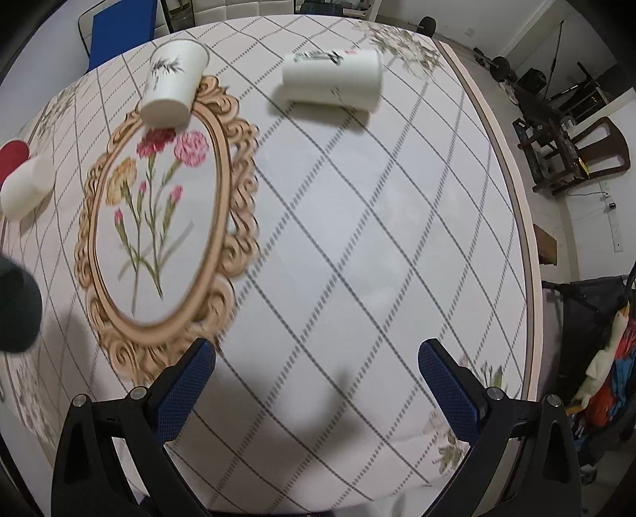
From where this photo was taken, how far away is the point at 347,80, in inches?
6.5 inches
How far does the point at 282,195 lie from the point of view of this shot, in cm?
19.7 centimeters
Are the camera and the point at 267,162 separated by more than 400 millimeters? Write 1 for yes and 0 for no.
0
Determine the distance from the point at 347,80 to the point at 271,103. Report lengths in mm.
85 millimeters
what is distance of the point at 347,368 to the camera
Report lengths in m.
0.187 meters
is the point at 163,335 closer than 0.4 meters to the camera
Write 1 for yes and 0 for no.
1
